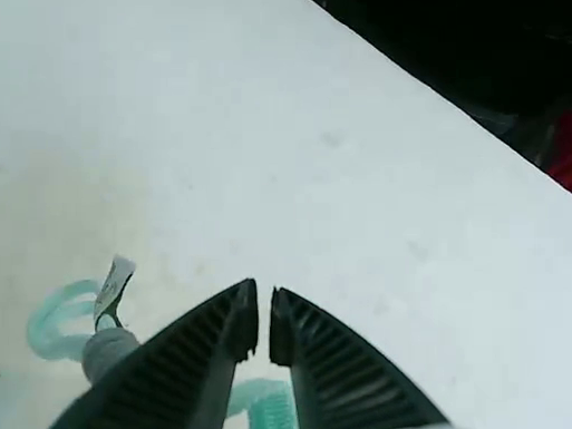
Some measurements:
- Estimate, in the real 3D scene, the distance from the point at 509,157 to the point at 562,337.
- My estimate is 137 mm.
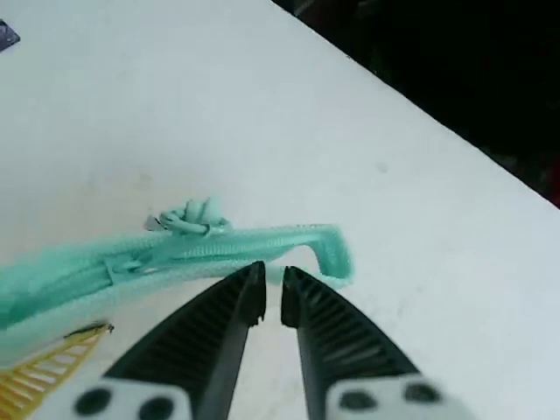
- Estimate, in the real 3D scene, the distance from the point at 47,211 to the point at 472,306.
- My estimate is 410 mm.
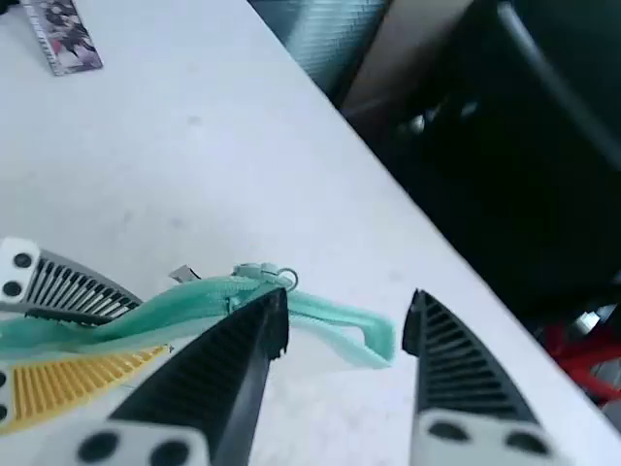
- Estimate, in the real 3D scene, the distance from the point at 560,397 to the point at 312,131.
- My estimate is 454 mm.
